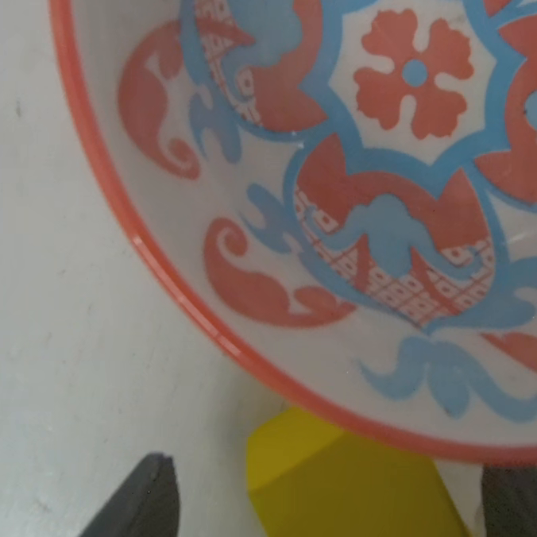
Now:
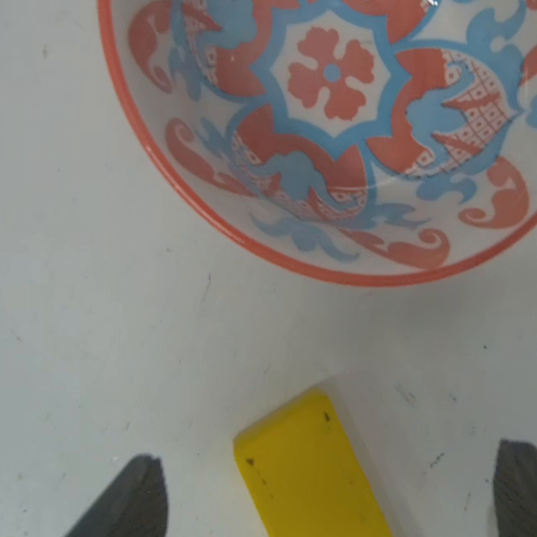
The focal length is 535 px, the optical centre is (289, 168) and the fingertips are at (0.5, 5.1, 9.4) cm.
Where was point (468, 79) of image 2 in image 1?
out of view
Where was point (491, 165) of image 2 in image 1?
out of view
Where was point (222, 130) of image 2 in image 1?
[278, 192]
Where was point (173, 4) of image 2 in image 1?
[183, 25]
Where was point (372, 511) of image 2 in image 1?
out of view
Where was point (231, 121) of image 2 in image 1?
[288, 171]
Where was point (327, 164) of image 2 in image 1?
[427, 205]
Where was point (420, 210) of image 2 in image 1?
out of view
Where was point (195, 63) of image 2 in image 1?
[227, 101]
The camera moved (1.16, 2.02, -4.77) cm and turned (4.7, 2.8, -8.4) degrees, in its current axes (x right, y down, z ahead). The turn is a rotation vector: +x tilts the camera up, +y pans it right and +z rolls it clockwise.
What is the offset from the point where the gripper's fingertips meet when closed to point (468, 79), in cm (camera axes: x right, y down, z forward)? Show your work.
Match in image 1: out of view, so can't triangulate
Depth by eye ≈ 16.8 cm
Right of the camera ≈ 5.6 cm
Down from the camera ≈ -2.6 cm
Offset = (right, down, depth) − fingertips = (5.6, -2.6, 16.8) − (0.5, 5.1, 9.4) = (5.1, -7.7, 7.4) cm
Is that point where the fingertips would close? no
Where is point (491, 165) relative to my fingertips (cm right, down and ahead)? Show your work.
Match in image 1: out of view, so can't triangulate
Depth by eye ≈ 15.5 cm
Right of the camera = (x − centre x) × depth / focal length = (491 − 289) × 15.5 / 535 = 5.9 cm
Down from the camera = (y − centre y) × depth / focal length = (165 − 168) × 15.5 / 535 = -0.1 cm
Offset = (right, down, depth) − fingertips = (5.9, -0.1, 15.5) − (0.5, 5.1, 9.4) = (5.4, -5.2, 6.1) cm
Is that point where the fingertips would close? no
